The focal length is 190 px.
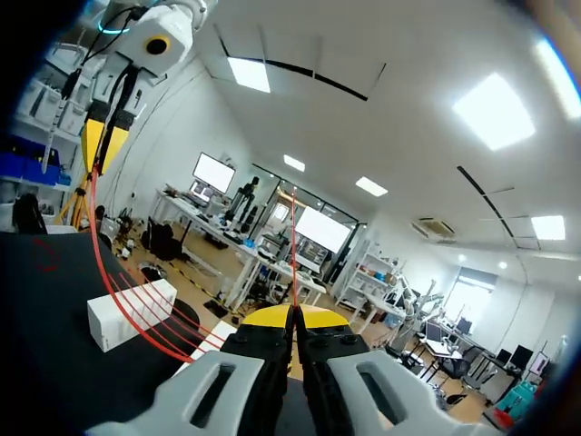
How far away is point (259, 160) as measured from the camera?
5804 millimetres

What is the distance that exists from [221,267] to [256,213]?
270.9 cm

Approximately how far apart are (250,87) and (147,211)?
2.588 metres

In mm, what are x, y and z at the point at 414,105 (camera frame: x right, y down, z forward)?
(1074, -1052, 1239)

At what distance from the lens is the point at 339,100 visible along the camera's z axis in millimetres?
1778

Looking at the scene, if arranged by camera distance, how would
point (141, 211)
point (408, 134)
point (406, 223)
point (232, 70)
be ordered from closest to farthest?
point (408, 134) → point (232, 70) → point (141, 211) → point (406, 223)

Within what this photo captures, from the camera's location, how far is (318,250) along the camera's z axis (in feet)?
7.732

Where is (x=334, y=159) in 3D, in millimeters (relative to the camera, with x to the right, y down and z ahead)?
(726, -1170, 3375)

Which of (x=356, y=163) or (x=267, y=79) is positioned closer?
(x=267, y=79)

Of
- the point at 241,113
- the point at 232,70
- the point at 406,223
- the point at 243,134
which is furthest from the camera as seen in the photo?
the point at 243,134

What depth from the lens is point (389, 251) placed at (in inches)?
176.89

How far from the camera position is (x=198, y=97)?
229.0cm

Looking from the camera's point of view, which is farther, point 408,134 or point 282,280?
point 282,280

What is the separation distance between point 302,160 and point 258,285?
293.7cm

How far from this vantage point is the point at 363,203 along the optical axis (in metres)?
4.818

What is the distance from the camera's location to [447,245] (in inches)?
133.18

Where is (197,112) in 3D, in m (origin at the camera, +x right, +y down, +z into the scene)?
(-1.637, -1.841, 2.505)

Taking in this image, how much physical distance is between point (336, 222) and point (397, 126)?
1341 millimetres

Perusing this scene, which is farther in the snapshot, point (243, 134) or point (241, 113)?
point (243, 134)

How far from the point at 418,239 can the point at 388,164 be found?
9.893 ft

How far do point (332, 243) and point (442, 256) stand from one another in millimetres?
4226

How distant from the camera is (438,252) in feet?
13.862

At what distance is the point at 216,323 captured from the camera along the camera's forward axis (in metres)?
1.555
